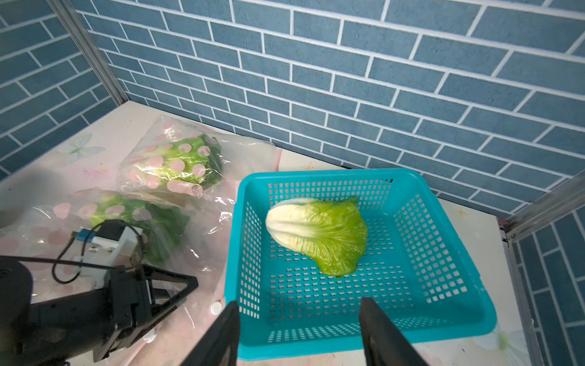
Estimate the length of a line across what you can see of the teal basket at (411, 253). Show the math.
Real span ≈ 35.7 cm
Edges: (227, 270), (463, 245)
Span in pixels = sqrt((463 - 227)^2 + (270 - 245)^2) = 237 px
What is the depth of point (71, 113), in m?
0.605
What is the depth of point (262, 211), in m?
0.421
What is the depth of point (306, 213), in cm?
36.1
